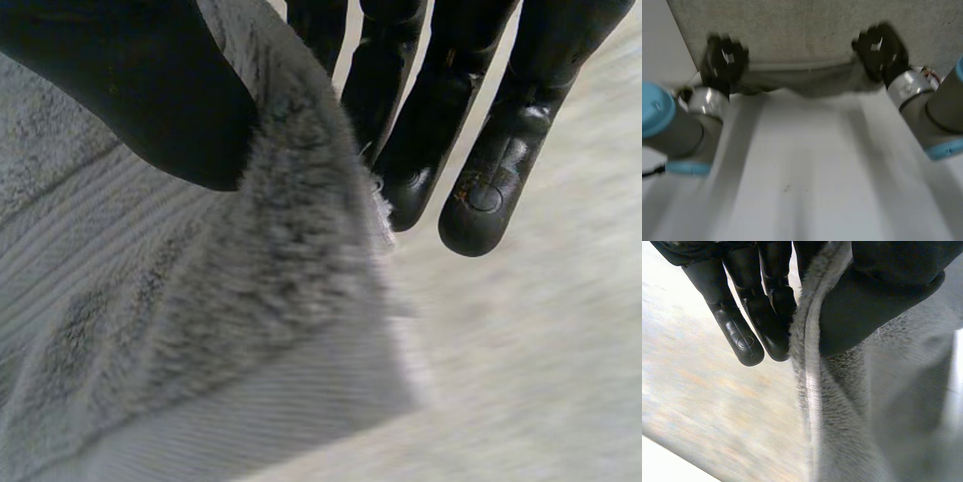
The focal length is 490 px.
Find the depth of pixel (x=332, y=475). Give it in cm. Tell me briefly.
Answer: It's 55.6 cm away.
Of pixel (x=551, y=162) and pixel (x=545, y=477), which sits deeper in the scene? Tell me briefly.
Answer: Pixel (x=551, y=162) is deeper.
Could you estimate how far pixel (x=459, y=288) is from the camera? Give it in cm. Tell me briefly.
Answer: The depth is 58.3 cm.
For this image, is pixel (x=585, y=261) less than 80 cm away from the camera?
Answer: yes
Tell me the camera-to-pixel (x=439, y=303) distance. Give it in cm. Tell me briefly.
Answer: Pixel (x=439, y=303) sits about 58.3 cm away.
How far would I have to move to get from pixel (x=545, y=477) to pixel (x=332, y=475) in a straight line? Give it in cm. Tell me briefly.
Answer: Roughly 23.0 cm.
